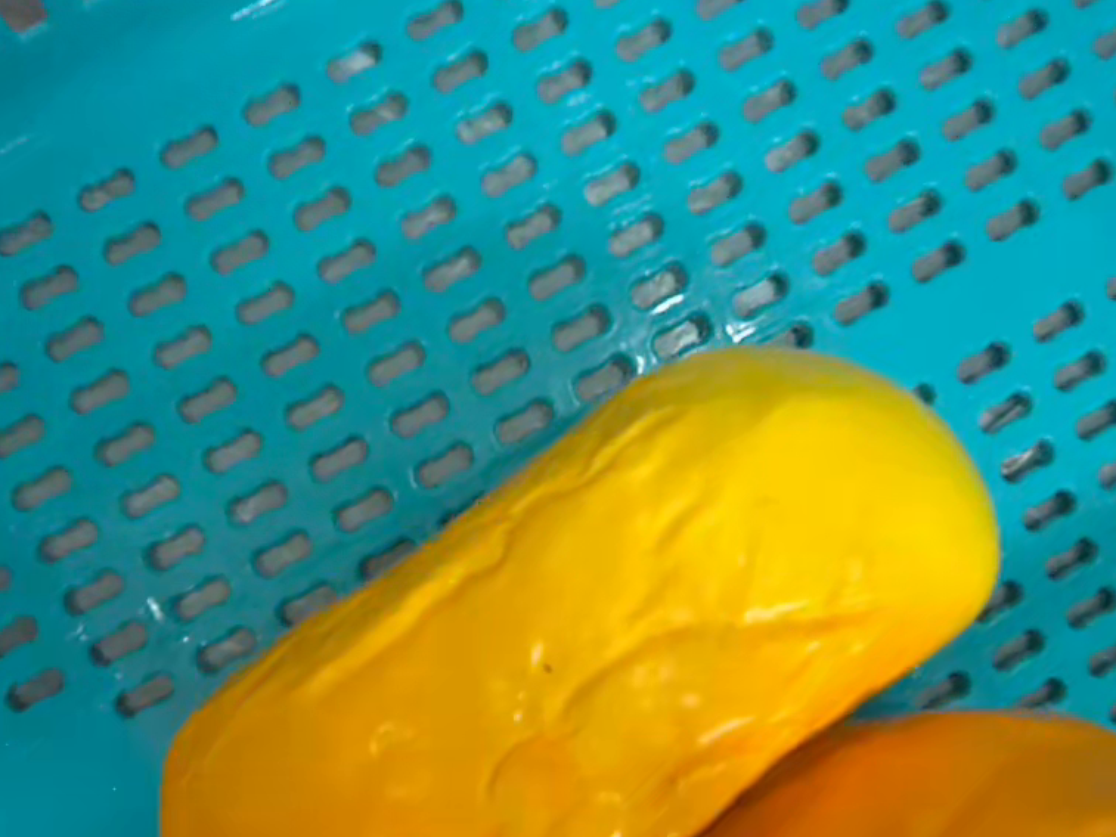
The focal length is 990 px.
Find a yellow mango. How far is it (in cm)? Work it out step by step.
Pixel: (431, 791)
Endpoints: (449, 526), (699, 829)
Size in the image = √((699 - 449)² + (829 - 526)²) = 393 px
Real size ≈ 4.7 cm
Depth = focal length · real size / size in the image = 990 · 4.7 / 393 = 11.8 cm
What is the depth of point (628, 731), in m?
0.120
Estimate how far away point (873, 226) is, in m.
0.169
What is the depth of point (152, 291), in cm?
16.4
